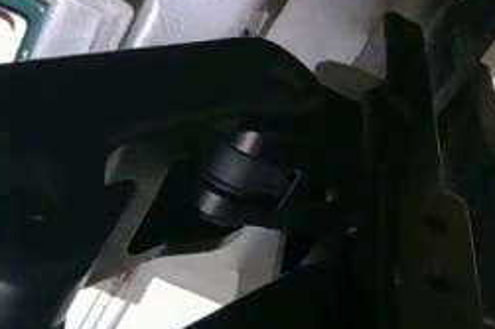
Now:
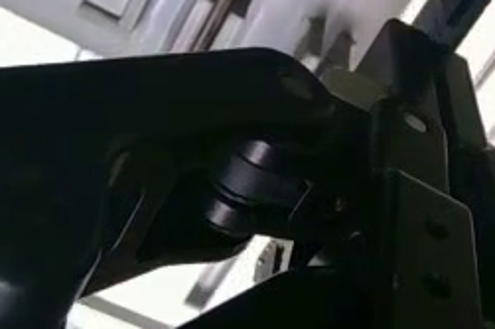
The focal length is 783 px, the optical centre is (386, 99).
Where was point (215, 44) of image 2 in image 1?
hidden
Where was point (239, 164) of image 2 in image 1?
on the gripper
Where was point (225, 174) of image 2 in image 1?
on the gripper
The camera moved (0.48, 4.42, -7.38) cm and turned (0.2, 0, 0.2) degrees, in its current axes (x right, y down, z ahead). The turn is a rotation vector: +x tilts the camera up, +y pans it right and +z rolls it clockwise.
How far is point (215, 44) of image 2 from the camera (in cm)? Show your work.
In image 1: hidden, so can't triangulate
Depth ~ 25.2 cm
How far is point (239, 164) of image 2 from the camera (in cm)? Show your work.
In image 1: it moves with the camera, so can't triangulate
Depth ~ 10.7 cm
